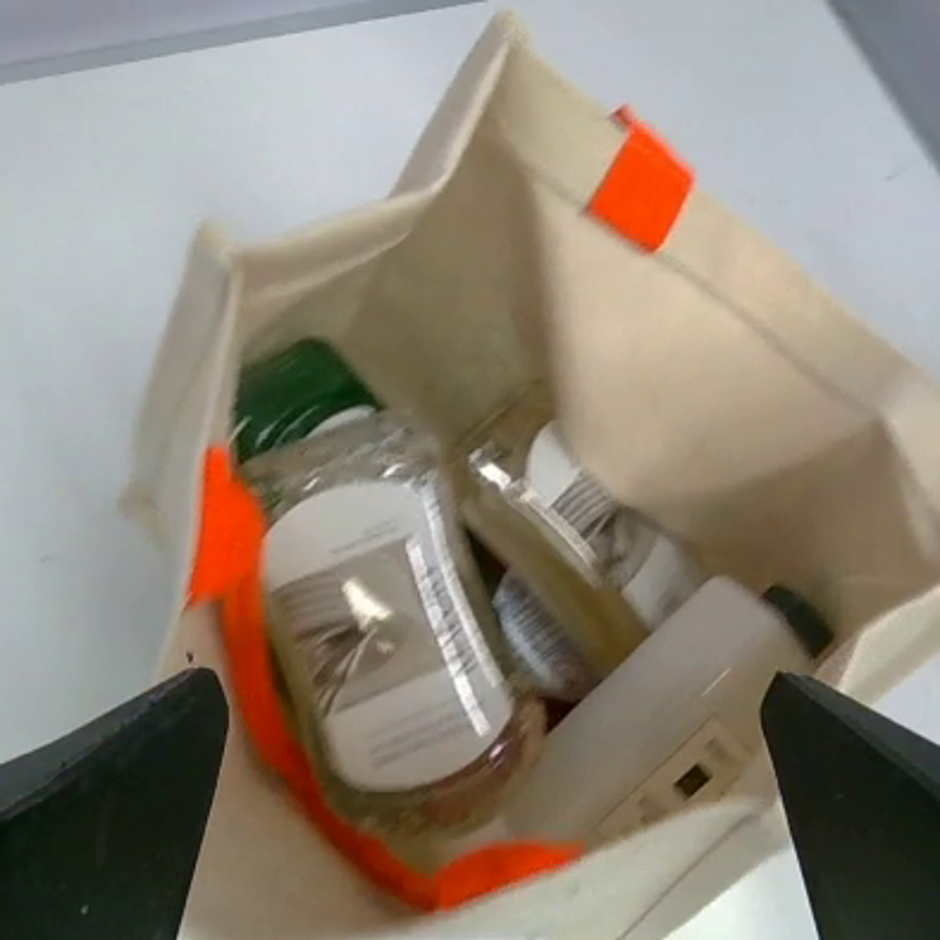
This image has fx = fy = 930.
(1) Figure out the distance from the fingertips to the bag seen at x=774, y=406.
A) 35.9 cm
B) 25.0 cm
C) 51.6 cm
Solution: B
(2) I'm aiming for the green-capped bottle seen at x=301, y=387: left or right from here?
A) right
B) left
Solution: B
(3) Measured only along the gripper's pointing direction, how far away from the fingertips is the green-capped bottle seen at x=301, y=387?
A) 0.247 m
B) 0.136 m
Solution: A
